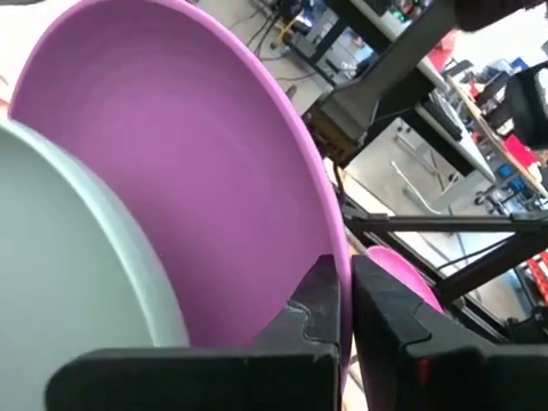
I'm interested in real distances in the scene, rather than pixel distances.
What's the straight distance from the spot at pixel (453, 247) over to the spot at pixel (89, 151)?
362.5 cm
What's the straight distance from the spot at pixel (497, 131) over to the spot at pixel (386, 103)?
274.7 cm
What's the straight distance from the spot at pixel (355, 244) over to the spot at pixel (119, 107)?
48.6 cm
Given the spot at pixel (89, 151) and the spot at pixel (497, 131), return the one closer to the camera.
The spot at pixel (89, 151)
closer one? the spot at pixel (386, 103) / the spot at pixel (453, 247)
The spot at pixel (386, 103)
